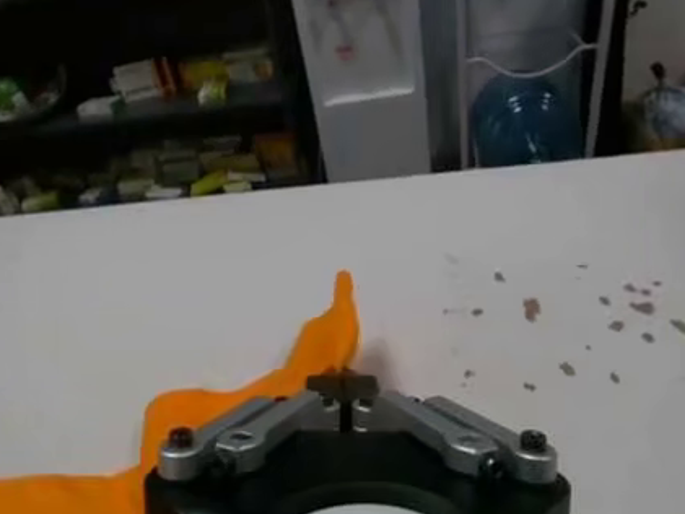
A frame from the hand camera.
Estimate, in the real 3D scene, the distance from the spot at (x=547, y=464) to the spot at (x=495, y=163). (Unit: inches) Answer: The estimated distance from the spot at (x=495, y=163) to the spot at (x=547, y=464) is 56.4 inches.
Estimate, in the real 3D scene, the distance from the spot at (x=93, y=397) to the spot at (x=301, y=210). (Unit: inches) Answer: The estimated distance from the spot at (x=301, y=210) to the spot at (x=93, y=397) is 7.9 inches.
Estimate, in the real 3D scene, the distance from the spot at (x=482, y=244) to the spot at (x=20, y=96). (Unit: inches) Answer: The estimated distance from the spot at (x=20, y=96) to the spot at (x=482, y=244) is 67.1 inches.
